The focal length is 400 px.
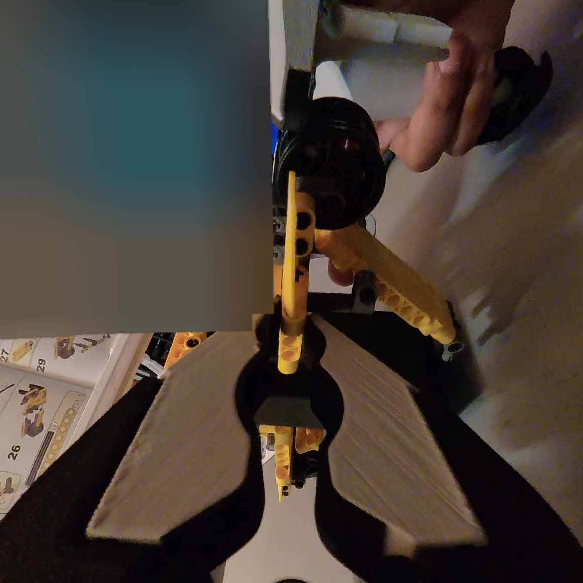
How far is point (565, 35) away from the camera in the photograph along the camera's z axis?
0.804 feet

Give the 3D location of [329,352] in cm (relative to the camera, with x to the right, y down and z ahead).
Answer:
(1.0, 1.8, 10.6)

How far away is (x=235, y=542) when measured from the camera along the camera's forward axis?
0.211ft

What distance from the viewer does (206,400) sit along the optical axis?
89 mm

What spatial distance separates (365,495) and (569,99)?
23.3 centimetres

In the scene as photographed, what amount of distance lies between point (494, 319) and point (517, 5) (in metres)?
0.250

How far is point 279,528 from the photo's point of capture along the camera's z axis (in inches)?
9.95

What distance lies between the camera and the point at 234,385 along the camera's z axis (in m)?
0.094

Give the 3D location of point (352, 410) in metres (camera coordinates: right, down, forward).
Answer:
(0.013, 0.027, 0.086)

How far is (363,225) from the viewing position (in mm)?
245

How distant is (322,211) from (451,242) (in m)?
0.139

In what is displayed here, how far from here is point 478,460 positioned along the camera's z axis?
73mm

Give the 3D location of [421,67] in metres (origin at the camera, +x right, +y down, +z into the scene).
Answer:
(0.056, -0.093, 0.190)

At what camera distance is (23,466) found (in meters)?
0.339

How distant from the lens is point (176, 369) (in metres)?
0.100

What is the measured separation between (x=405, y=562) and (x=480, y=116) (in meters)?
0.207
